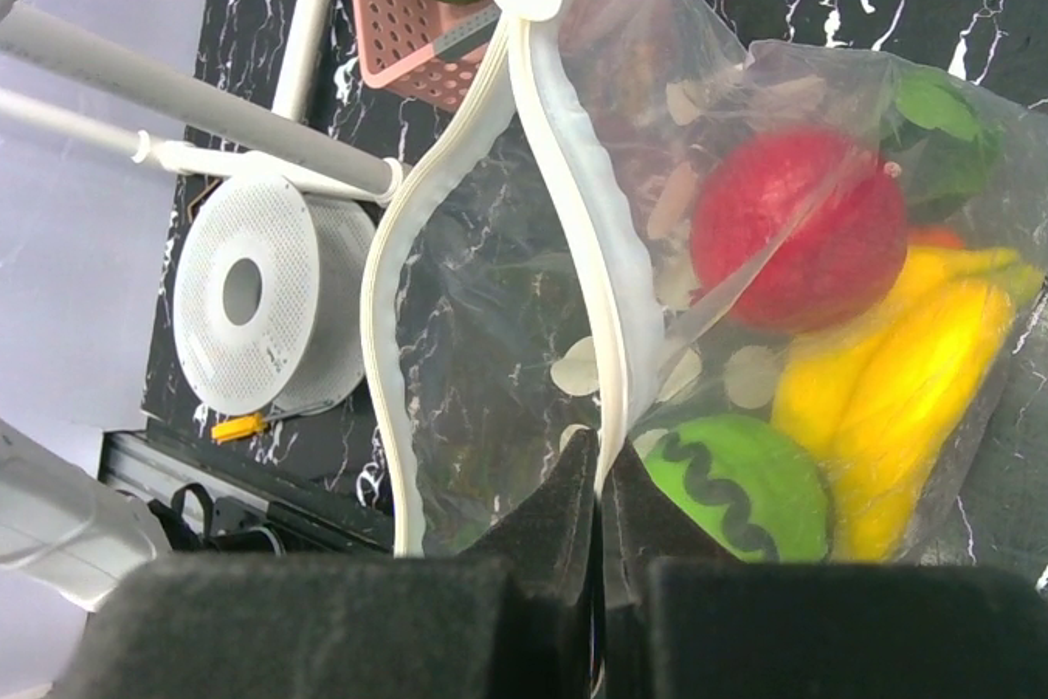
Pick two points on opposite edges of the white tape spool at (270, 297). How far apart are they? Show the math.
True size ≈ 17.8 cm
Edge pixels: (263, 407), (279, 177)
Size in pixels = sqrt((279 - 263)^2 + (407 - 177)^2) = 231 px
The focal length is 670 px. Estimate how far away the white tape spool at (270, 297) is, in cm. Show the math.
Distance from the camera = focal length * true size / size in pixels = 670 * 17.8 / 231 = 51.6 cm
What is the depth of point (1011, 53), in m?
0.334
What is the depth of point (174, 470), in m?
0.694
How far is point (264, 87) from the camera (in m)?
0.654
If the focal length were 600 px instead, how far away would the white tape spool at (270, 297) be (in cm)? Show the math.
Distance from the camera = focal length * true size / size in pixels = 600 * 17.8 / 231 = 46.2 cm
